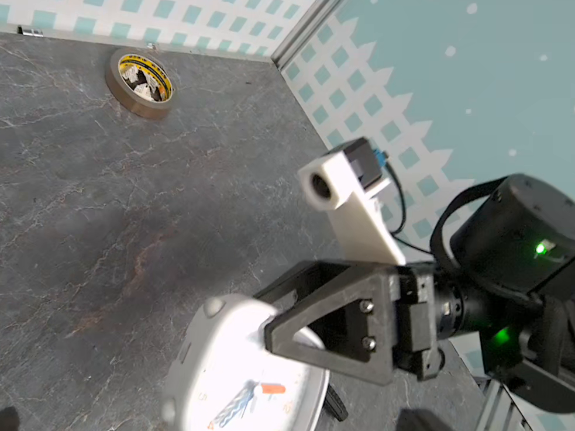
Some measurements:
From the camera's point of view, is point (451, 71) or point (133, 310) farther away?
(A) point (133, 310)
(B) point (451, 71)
B
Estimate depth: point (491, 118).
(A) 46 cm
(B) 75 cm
B
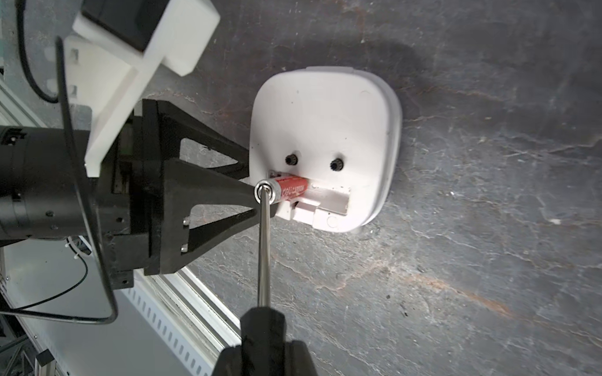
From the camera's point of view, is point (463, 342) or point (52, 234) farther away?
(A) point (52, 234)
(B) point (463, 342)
B
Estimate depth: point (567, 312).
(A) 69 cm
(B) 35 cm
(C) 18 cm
C
